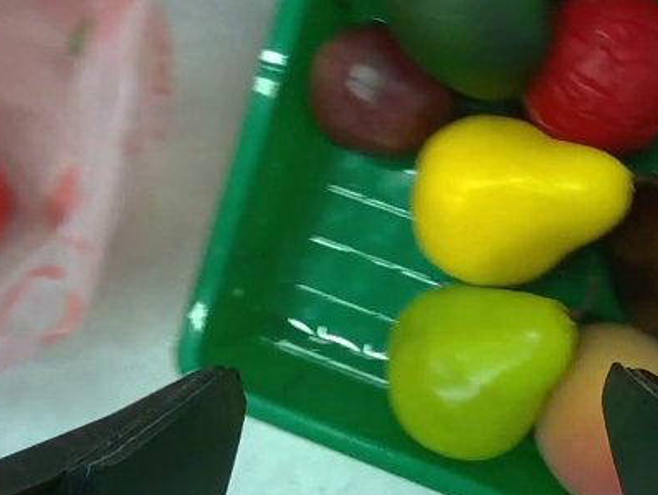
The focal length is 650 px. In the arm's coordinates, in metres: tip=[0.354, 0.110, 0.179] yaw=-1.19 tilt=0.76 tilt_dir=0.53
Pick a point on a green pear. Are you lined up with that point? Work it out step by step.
Green pear: pixel (476, 368)
Where the gripper would land, going straight down: (454, 303)
Gap right in the image ≈ 0.010 m
Gap up in the image ≈ -0.022 m
Image right, in the arm's axes = (cos(yaw), sin(yaw)) = (cos(-1.19), sin(-1.19)) = (0.372, -0.928)
Image up, in the arm's axes = (-sin(yaw), cos(yaw)) = (0.928, 0.372)
Move = gap right × image right + gap up × image up = 0.010 × (0.372, -0.928) + (-0.022) × (0.928, 0.372) = (-0.017, -0.017) m
Target = tip + move = (0.354, 0.110) + (-0.017, -0.017) = (0.337, 0.093) m
Length of the move = √((-0.017)² + (-0.017)²) = 0.024 m
Lined up (within 0.02 m)? 0.024 ≥ 0.02, so no
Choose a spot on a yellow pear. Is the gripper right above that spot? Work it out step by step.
Yellow pear: pixel (513, 199)
Where the gripper would land, going straight down: (454, 303)
Gap right in the image ≈ 0.023 m
Gap up in the image ≈ 0.041 m
Image right, in the arm's axes = (cos(yaw), sin(yaw)) = (cos(-1.19), sin(-1.19)) = (0.372, -0.928)
Image up, in the arm's axes = (-sin(yaw), cos(yaw)) = (0.928, 0.372)
Move = gap right × image right + gap up × image up = 0.023 × (0.372, -0.928) + 0.041 × (0.928, 0.372) = (0.047, -0.006) m
Target = tip + move = (0.354, 0.110) + (0.047, -0.006) = (0.401, 0.104) m
Length of the move = √(0.047² + (-0.006)²) = 0.047 m
Lined up (within 0.02 m)? 0.047 ≥ 0.02, so no
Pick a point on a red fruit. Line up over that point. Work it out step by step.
Red fruit: pixel (612, 67)
Where the gripper would land, going straight down: (454, 303)
Gap right in the image ≈ 0.058 m
Gap up in the image ≈ 0.090 m
Image right, in the arm's axes = (cos(yaw), sin(yaw)) = (cos(-1.19), sin(-1.19)) = (0.372, -0.928)
Image up, in the arm's axes = (-sin(yaw), cos(yaw)) = (0.928, 0.372)
Move = gap right × image right + gap up × image up = 0.058 × (0.372, -0.928) + 0.090 × (0.928, 0.372) = (0.105, -0.020) m
Target = tip + move = (0.354, 0.110) + (0.105, -0.020) = (0.459, 0.090) m
Length of the move = √(0.105² + (-0.020)²) = 0.107 m
Lined up to begin with (within 0.02 m)? 0.107 ≥ 0.02, so no
